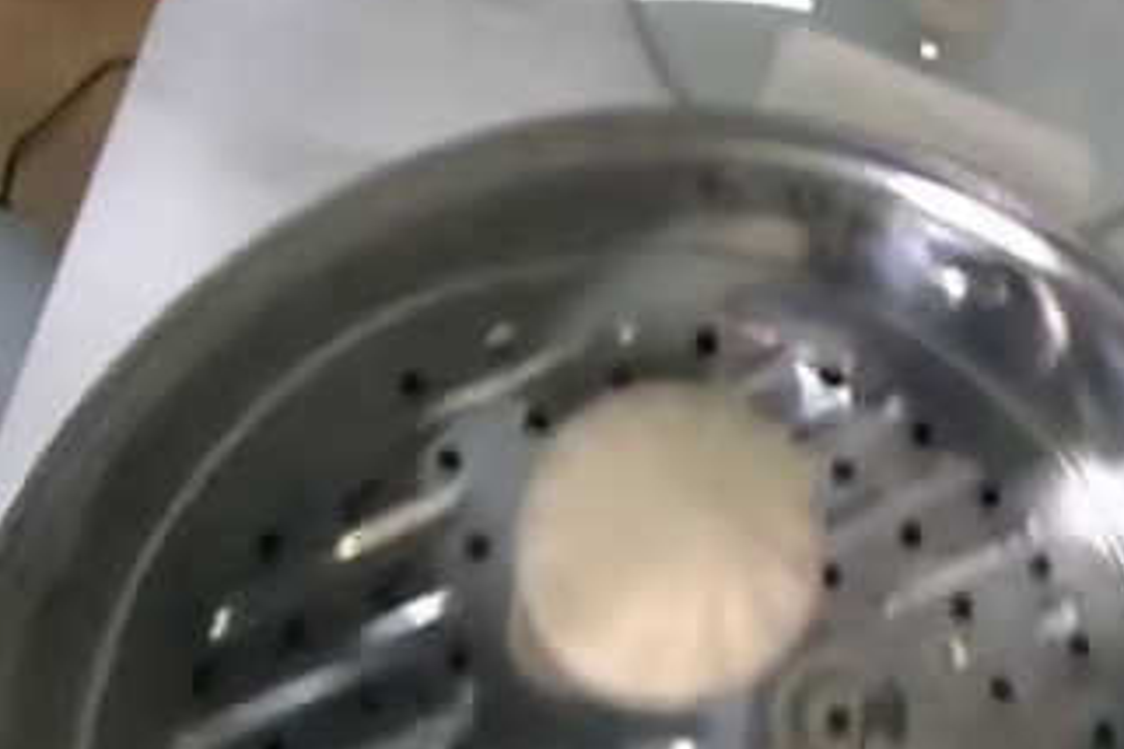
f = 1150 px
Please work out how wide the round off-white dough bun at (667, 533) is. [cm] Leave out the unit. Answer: 7.0
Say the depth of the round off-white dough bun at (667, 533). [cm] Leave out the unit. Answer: 25.1
